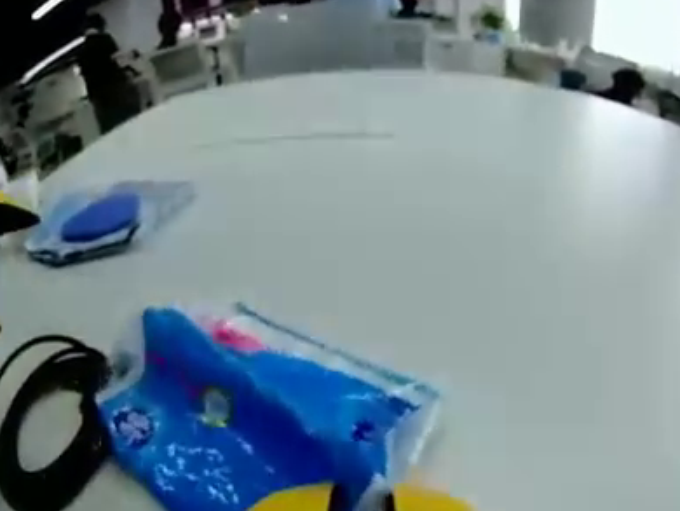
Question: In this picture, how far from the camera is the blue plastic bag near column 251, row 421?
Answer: 131 mm

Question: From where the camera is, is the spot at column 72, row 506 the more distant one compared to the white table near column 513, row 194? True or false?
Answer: false

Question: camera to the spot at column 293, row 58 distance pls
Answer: 1168 mm

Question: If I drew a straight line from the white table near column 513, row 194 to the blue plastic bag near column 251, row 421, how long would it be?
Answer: 282 mm

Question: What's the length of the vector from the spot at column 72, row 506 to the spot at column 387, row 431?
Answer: 161 mm

